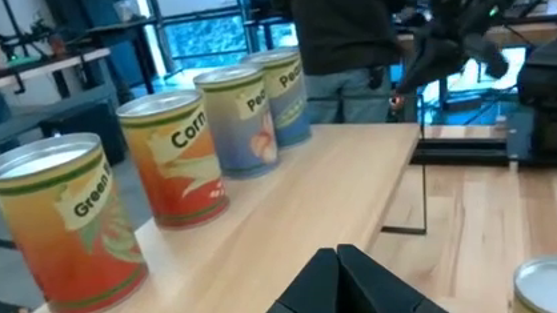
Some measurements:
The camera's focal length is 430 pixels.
Prompt: distance from camera to the spot at (7,156)?
[A] 107.3 cm
[B] 26.3 cm
[C] 53.1 cm
Response: [B]

Prompt: Quick one: depth of the spot at (457,268)?
[A] 22.2 cm
[B] 46.7 cm
Response: [B]

Prompt: Does the spot at (120,96) lie farther from the camera than the spot at (299,312)?
[A] Yes
[B] No
Response: [A]

Prompt: Along the optical axis, what's the offset from the spot at (484,145) to the spot at (17,67)?
[A] 501.7 cm
[B] 229.0 cm
[C] 1099.4 cm
Response: [B]

Prompt: I'd like the distance from the camera to the spot at (229,303).
[A] 43.0 cm
[B] 15.0 cm
[C] 25.4 cm
Response: [C]

Prompt: how far away is the spot at (229,303) from the spot at (484,145)
[A] 14.0 cm
[B] 60.5 cm
[C] 6.7 cm
[D] 29.1 cm
Response: [B]

